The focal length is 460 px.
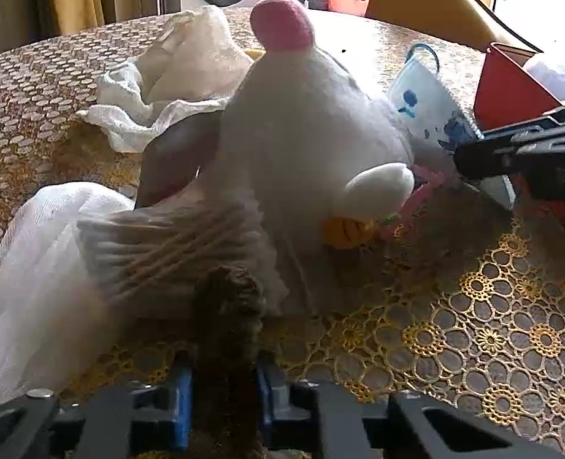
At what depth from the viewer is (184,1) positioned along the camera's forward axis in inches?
63.90

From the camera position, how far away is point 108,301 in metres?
0.162

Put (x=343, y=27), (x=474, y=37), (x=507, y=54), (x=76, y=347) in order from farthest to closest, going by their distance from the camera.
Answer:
1. (x=474, y=37)
2. (x=343, y=27)
3. (x=507, y=54)
4. (x=76, y=347)

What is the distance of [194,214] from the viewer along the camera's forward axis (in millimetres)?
173

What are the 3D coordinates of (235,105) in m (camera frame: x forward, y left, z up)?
(0.191, 0.019, 0.053)

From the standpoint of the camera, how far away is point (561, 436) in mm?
153

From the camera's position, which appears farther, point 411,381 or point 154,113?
point 154,113

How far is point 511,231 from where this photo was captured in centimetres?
25.3

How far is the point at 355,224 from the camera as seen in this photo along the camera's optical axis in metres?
0.179

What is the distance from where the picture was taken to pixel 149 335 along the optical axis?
177 millimetres

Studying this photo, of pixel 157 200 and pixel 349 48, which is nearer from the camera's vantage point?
pixel 157 200

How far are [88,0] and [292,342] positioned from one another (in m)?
1.551

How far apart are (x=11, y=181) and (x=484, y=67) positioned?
0.378m

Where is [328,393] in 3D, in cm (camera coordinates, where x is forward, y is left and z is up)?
(9.6, -1.1, -3.6)

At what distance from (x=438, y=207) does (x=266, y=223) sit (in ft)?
0.426

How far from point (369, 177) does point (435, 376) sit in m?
0.086

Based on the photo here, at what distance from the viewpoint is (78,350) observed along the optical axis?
0.158 m

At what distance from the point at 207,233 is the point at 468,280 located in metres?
0.133

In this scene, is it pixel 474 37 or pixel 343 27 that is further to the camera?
pixel 474 37

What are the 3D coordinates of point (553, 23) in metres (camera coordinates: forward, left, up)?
(1.994, -1.504, 1.117)

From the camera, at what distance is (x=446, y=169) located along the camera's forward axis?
226 mm

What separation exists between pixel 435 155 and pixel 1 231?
234mm

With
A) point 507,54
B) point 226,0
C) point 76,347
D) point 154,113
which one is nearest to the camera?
point 76,347
